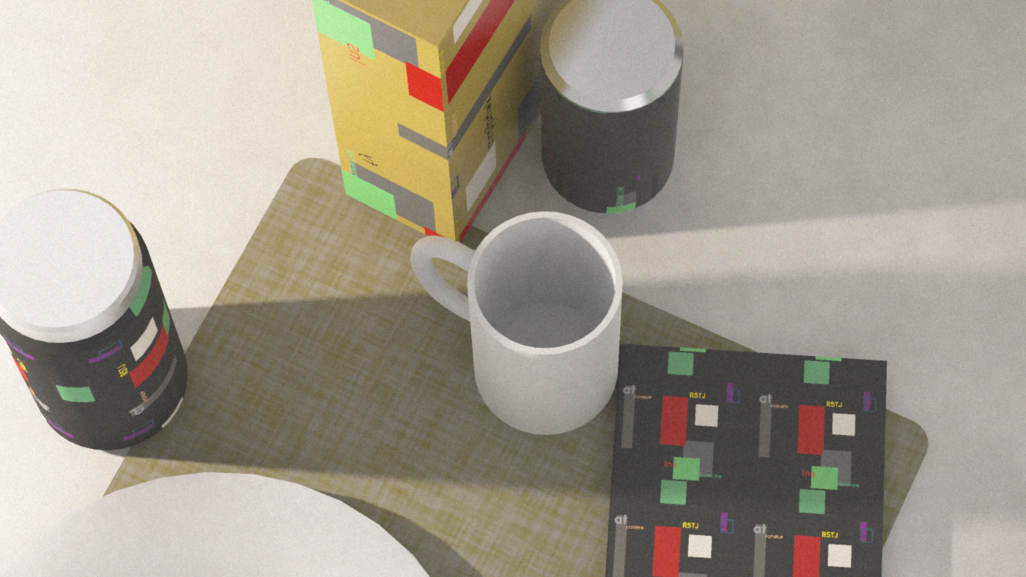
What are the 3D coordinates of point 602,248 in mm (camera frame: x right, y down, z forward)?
(41, -18, 1230)

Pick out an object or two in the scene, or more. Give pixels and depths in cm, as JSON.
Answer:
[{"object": "can", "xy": [610, 101], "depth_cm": 123.9}]

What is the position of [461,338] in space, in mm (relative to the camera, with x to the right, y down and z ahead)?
(-25, 24, 1325)

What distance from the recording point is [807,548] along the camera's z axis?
4.169 ft

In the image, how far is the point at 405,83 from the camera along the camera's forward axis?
1.20 meters

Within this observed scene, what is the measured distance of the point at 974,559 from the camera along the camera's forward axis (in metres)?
1.28

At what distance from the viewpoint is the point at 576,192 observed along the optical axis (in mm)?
1332

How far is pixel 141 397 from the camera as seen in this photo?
1.26 metres

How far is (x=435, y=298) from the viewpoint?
129.9cm

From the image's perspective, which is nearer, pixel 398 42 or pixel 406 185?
pixel 398 42

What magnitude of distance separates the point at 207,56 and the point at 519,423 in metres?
0.26

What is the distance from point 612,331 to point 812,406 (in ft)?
0.41

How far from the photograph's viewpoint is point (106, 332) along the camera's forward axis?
1.18 m

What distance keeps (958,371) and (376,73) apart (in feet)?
1.07

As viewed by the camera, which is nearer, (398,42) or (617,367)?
(398,42)

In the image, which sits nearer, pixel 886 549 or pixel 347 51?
pixel 347 51

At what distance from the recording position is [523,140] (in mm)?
1363

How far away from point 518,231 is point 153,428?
20.4 cm
